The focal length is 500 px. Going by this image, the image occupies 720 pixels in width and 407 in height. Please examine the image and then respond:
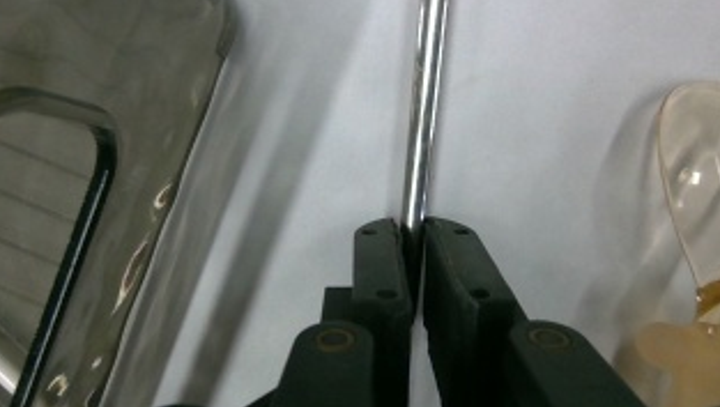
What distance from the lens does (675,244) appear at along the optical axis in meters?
0.103

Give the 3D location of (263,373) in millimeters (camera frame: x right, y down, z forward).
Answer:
(-22, 39, 112)

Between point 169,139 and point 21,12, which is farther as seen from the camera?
point 169,139

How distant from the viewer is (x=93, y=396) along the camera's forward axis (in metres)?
0.106

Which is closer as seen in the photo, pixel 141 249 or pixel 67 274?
pixel 67 274

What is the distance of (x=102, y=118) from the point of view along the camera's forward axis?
0.073 metres

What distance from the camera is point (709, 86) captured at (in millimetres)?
102

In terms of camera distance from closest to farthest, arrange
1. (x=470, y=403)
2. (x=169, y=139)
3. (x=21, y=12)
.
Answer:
(x=21, y=12)
(x=470, y=403)
(x=169, y=139)

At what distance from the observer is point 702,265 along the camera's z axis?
103mm

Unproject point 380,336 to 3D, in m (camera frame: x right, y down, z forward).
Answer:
(0.003, 0.020, 0.072)

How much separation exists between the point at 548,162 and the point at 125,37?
0.082 metres

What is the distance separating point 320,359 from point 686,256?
8.4cm

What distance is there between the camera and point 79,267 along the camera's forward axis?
8.1 centimetres

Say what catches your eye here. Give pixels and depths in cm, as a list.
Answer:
- metal rod [426, 77]: 10.7 cm

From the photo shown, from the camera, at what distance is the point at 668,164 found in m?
0.103

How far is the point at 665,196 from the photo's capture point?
103 millimetres

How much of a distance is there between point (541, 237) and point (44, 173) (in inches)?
4.34
